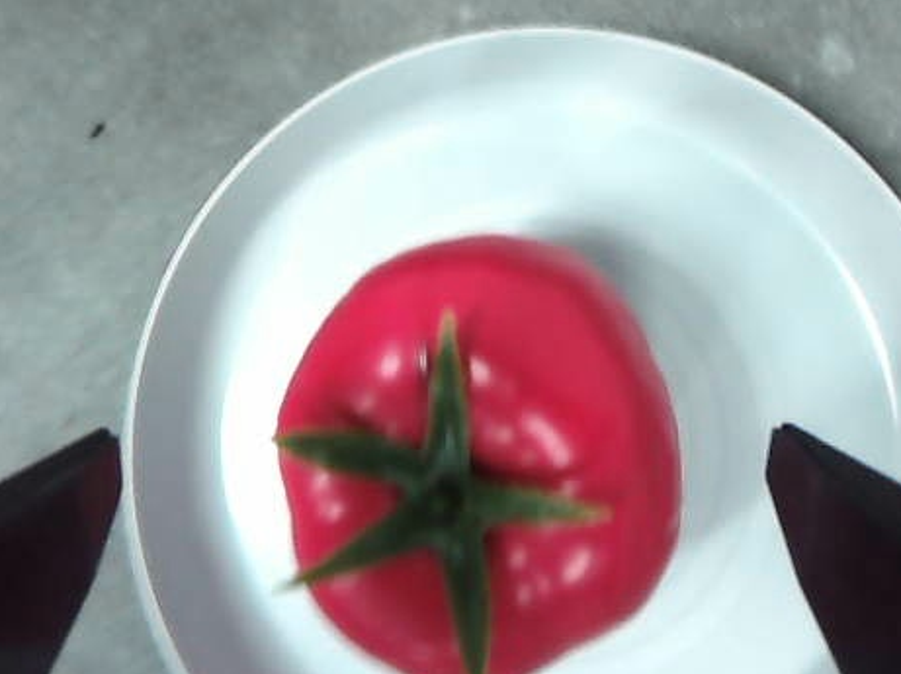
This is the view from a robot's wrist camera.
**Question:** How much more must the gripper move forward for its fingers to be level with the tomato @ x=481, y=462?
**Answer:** 0.7 inches

